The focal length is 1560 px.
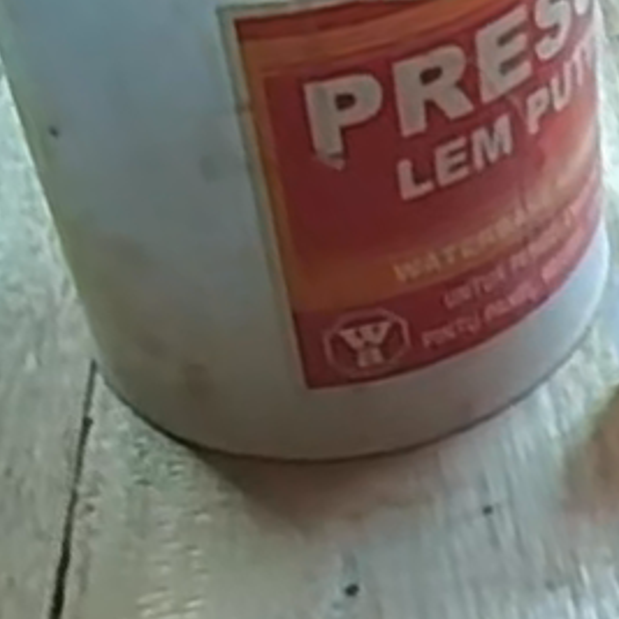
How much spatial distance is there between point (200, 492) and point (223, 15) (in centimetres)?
15.7

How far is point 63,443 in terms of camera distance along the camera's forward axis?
1.606ft

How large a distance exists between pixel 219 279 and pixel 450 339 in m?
0.069

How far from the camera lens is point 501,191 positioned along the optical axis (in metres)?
0.419

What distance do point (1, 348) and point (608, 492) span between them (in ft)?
0.675

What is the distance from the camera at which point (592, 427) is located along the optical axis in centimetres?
45.8

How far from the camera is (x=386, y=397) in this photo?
449 millimetres

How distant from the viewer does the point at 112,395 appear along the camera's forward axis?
49.6cm

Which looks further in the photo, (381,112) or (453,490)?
(453,490)

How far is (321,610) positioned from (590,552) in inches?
2.90

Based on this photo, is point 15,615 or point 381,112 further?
point 15,615

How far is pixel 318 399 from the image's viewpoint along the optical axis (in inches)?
17.56

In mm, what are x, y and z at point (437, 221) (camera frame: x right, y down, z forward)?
(34, -23, 414)

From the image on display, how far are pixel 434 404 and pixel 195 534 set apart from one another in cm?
7.6

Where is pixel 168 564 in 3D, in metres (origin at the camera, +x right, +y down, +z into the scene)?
(-0.038, 0.069, 0.443)

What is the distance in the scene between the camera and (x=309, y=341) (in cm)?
43.3

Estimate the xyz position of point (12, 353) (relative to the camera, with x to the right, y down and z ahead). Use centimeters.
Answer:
(-9.5, 1.4, 52.1)

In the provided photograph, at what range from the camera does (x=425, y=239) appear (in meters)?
0.417

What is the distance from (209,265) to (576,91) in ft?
0.368

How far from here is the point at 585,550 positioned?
1.395 ft
